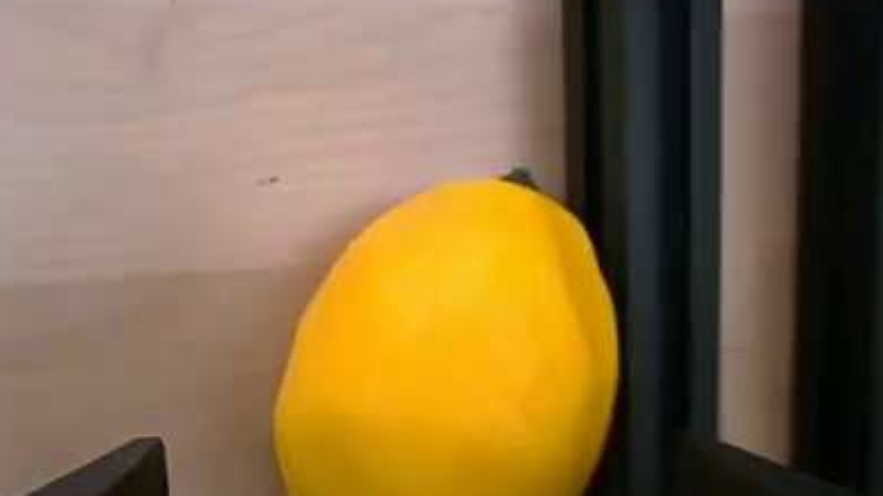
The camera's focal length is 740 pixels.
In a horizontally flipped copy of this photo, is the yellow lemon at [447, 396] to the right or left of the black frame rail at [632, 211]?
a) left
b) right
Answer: b
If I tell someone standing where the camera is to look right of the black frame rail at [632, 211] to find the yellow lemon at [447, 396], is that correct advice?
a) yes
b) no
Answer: b
